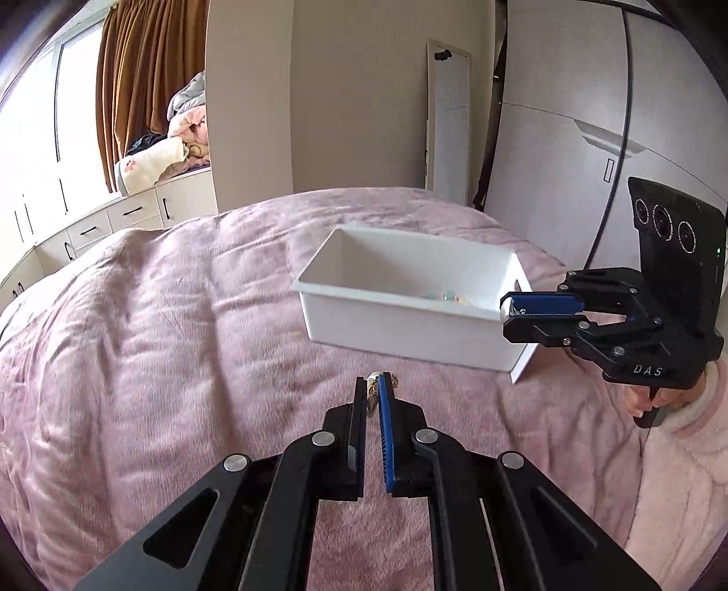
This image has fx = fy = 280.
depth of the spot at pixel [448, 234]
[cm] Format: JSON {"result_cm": 62}
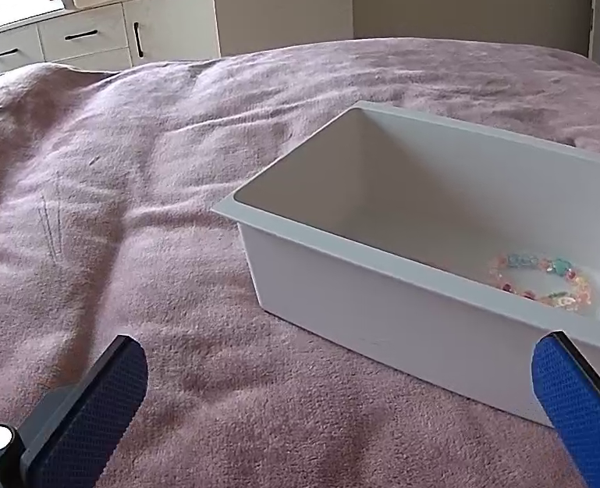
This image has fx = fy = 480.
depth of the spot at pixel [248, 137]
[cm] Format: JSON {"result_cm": 54}
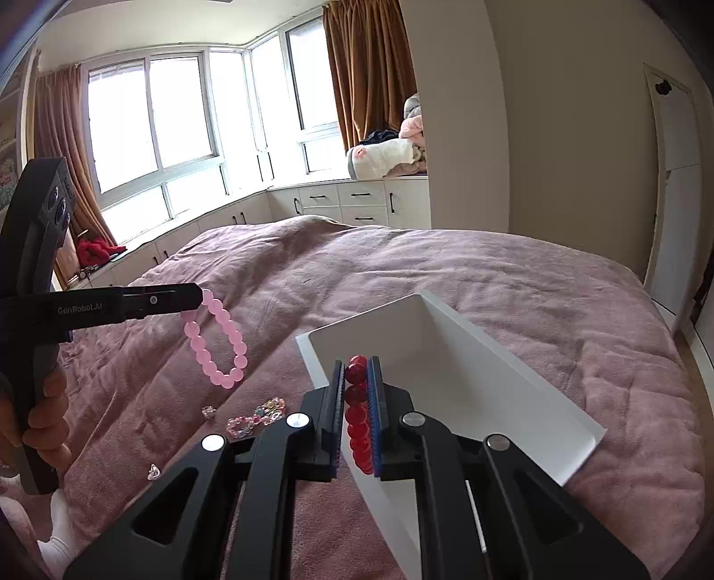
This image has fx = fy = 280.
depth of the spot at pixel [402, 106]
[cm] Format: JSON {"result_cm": 163}
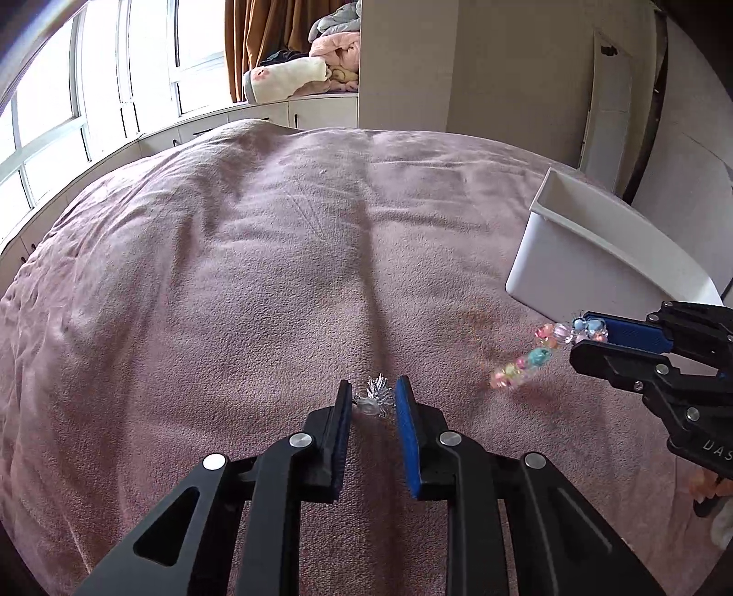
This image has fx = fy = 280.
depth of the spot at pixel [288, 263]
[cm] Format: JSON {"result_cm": 22}
